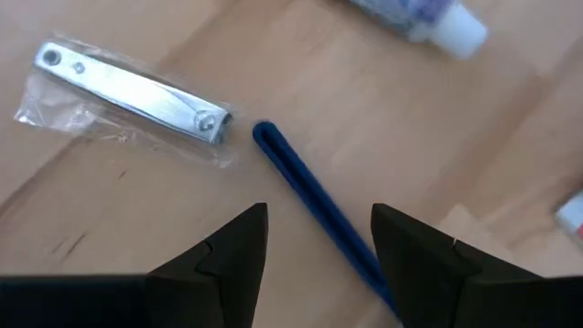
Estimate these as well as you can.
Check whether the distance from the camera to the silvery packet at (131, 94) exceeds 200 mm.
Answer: No.
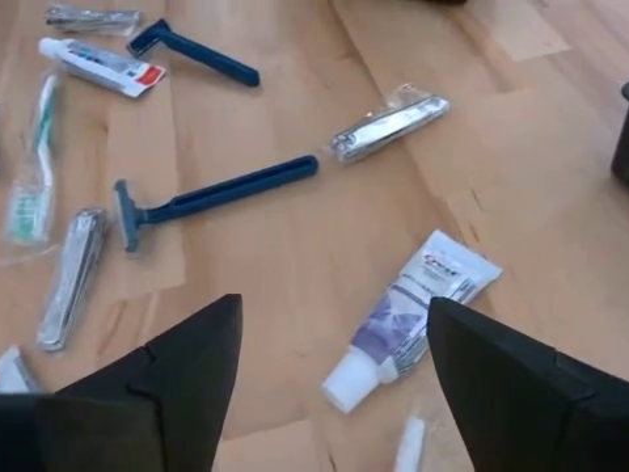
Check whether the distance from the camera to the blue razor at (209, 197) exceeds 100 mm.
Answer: Yes.
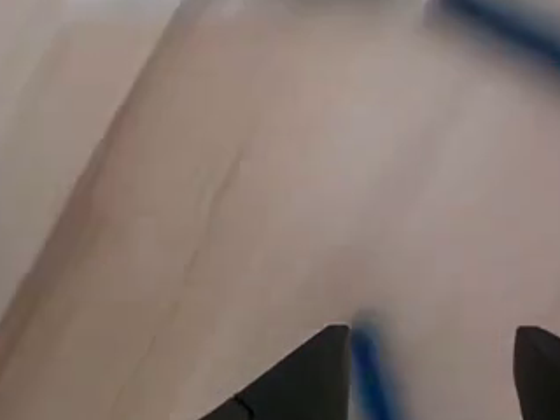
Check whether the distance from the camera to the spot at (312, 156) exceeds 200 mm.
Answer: No.
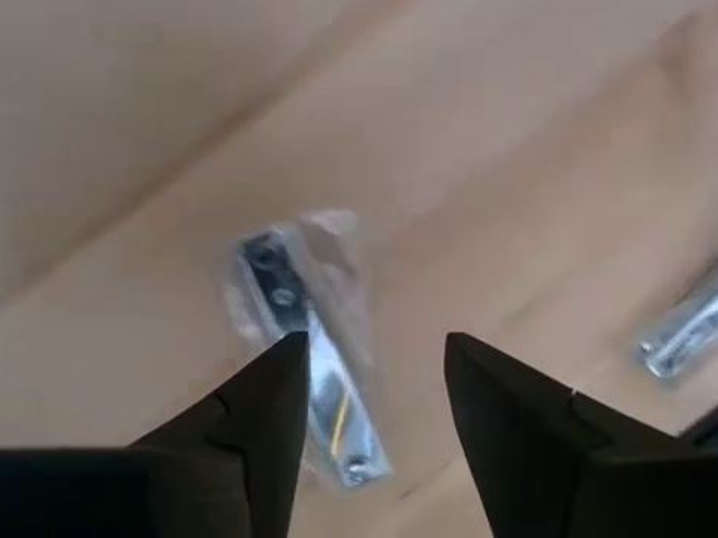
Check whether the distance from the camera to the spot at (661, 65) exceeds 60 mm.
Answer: Yes.
